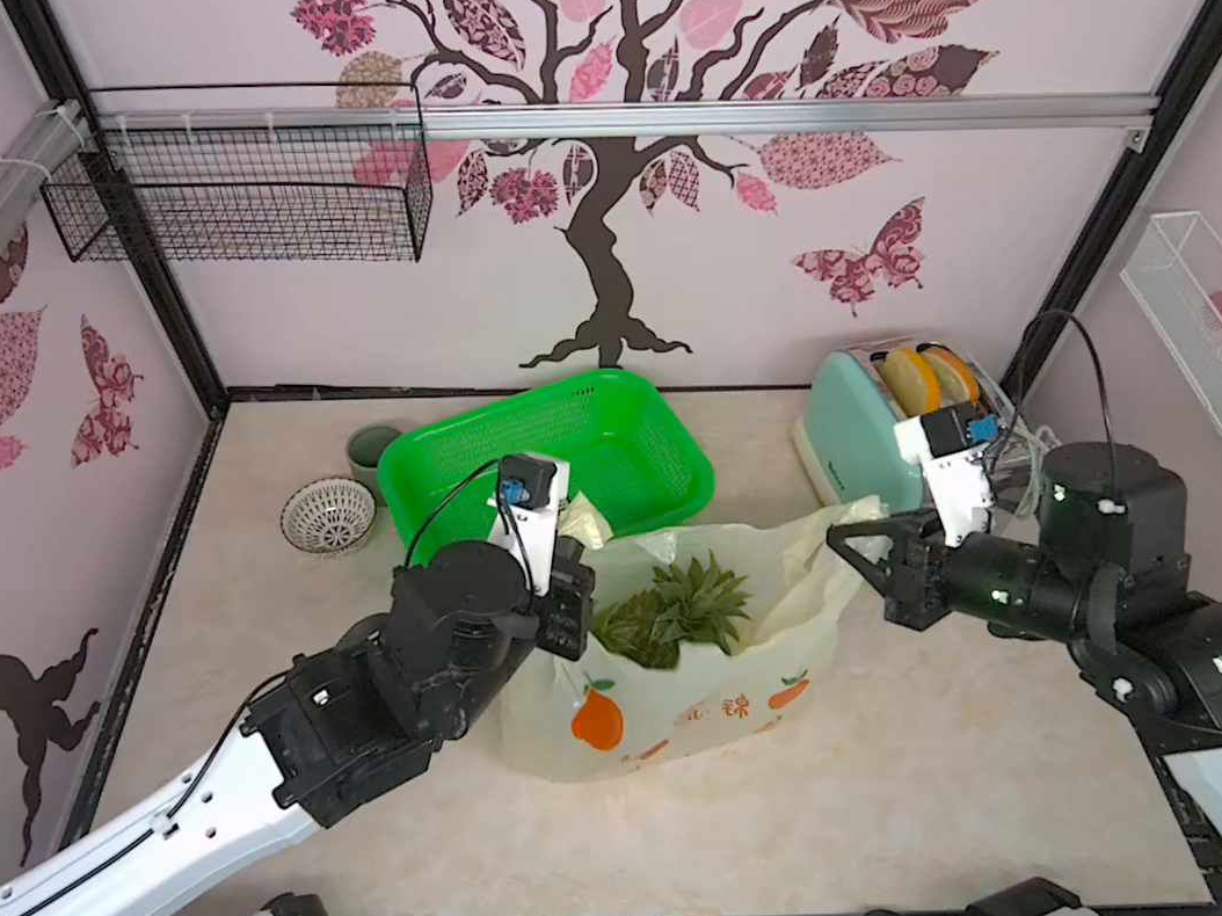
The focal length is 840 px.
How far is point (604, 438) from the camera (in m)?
1.16
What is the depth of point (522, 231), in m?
1.08
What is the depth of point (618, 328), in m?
1.20
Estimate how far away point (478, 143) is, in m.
0.99
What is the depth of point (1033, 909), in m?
0.66
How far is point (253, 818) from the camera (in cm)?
43.3
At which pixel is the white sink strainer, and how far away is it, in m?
(324, 514), 1.068 m
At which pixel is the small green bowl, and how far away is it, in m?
(366, 448), 1.080 m
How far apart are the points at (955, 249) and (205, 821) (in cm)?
107.9
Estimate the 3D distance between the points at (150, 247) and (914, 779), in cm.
108.0
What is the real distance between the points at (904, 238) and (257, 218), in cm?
80.3
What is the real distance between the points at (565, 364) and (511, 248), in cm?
20.1
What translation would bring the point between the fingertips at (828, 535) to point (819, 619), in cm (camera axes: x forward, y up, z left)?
2.1, -6.9, 0.1
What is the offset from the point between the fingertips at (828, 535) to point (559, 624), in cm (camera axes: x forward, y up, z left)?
-7.1, -5.6, 20.7
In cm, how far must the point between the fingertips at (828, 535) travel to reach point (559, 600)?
22.6
